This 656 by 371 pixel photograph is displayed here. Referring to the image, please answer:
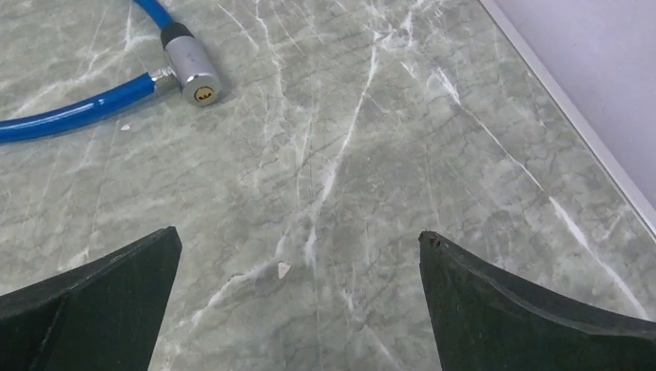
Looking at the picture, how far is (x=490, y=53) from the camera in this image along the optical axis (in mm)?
295

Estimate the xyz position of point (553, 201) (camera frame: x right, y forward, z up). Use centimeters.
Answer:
(12.9, 24.1, -0.9)

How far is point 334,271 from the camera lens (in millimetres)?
214

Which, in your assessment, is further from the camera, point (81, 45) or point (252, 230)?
point (81, 45)

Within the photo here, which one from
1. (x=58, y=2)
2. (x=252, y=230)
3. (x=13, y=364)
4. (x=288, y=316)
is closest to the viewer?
(x=13, y=364)

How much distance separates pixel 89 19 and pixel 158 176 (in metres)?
0.151

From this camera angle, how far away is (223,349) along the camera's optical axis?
193 millimetres

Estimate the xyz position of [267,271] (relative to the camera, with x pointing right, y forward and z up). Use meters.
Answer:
(-0.032, 0.212, -0.045)

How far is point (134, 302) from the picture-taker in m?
0.112

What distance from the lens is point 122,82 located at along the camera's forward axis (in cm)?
26.8

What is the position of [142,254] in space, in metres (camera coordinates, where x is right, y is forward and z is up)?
(-0.054, 0.117, -0.020)

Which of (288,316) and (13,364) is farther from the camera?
(288,316)

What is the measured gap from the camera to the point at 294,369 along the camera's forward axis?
191 mm

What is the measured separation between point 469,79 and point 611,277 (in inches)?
5.71

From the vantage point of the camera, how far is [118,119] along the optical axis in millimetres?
253

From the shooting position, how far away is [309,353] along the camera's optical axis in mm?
195

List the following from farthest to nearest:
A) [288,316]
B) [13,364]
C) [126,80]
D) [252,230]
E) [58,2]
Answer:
[58,2], [126,80], [252,230], [288,316], [13,364]

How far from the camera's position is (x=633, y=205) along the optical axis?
0.243m

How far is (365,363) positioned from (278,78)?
18.3 centimetres

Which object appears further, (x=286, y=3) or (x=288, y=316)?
(x=286, y=3)

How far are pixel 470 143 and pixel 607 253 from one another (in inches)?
3.71

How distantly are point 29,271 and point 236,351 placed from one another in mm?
117
